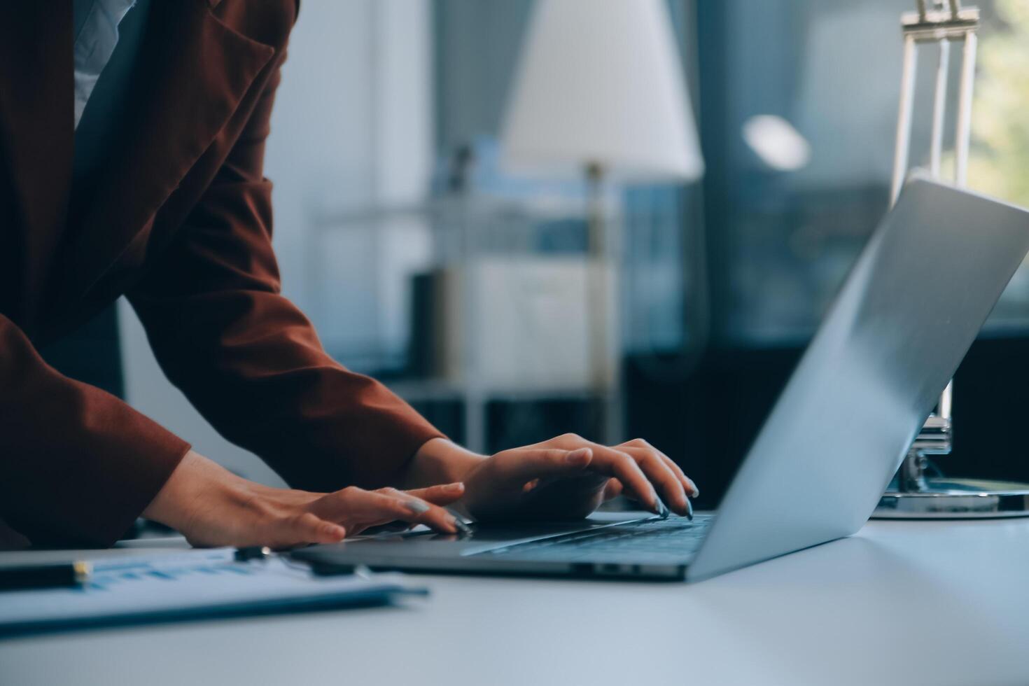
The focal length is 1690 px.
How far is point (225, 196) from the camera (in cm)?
197.6
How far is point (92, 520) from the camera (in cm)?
149.5
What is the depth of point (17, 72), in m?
1.634
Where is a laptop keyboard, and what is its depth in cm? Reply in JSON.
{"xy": [619, 543], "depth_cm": 140.5}
